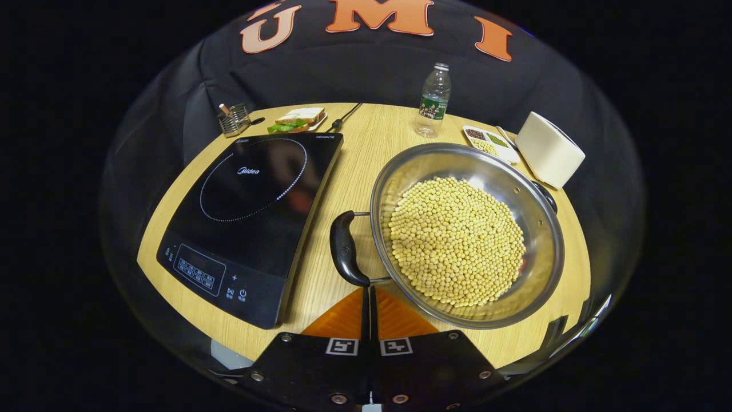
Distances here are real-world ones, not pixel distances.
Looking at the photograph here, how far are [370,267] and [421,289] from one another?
69 mm

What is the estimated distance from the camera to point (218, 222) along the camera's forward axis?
18.4 cm

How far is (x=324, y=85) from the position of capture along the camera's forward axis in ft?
1.74

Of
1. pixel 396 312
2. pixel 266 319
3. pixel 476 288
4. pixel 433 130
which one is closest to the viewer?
pixel 396 312

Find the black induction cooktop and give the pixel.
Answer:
[251, 217]

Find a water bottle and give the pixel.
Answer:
[434,100]

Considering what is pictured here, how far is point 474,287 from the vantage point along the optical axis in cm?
18.0

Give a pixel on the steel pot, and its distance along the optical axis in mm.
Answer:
(517,189), 230 mm

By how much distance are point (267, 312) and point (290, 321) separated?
51 millimetres

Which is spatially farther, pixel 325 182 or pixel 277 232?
pixel 325 182

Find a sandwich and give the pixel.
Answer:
[299,119]

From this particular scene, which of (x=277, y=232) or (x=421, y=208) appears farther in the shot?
(x=421, y=208)

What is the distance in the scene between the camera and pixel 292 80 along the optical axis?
509mm

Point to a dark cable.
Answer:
[336,123]

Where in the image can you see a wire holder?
[233,120]

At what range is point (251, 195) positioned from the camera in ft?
0.70

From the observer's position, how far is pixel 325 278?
20.2cm

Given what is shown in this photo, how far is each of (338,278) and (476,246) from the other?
187 mm

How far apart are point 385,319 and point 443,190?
0.23 meters

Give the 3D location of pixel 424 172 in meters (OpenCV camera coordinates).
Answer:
(0.087, -0.066, 0.266)

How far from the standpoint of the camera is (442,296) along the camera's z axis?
17.7 centimetres

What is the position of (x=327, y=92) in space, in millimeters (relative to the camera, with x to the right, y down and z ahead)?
(-155, -518, 559)

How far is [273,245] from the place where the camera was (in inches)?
6.87
